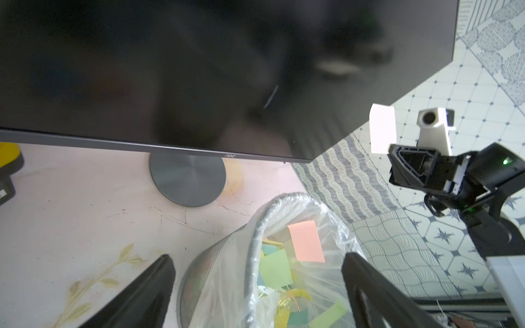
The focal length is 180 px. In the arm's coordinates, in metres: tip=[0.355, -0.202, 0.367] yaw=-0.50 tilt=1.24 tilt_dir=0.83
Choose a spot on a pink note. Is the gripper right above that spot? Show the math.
Pink note: at (303, 230)
Where the gripper would land: (141, 305)
Error right in the picture ≈ 0.186 m
Error up in the picture ≈ 0.094 m
Picture right, in the arm's axes = (cos(yaw), sin(yaw)) = (cos(-0.50), sin(-0.50)) = (0.878, -0.479)
Picture up, in the arm's axes = (-sin(yaw), cos(yaw)) = (0.479, 0.878)
Move = error right · picture right + error up · picture up = 0.186 · (0.878, -0.479) + 0.094 · (0.479, 0.878) = (0.208, -0.007) m
Goal = tip + move = (0.355, -0.202) + (0.208, -0.007) = (0.563, -0.209) m
Length of the move = √(0.208² + (-0.007)²) = 0.208 m
Lined up (within 0.02 m)? 0.208 ≥ 0.02, so no
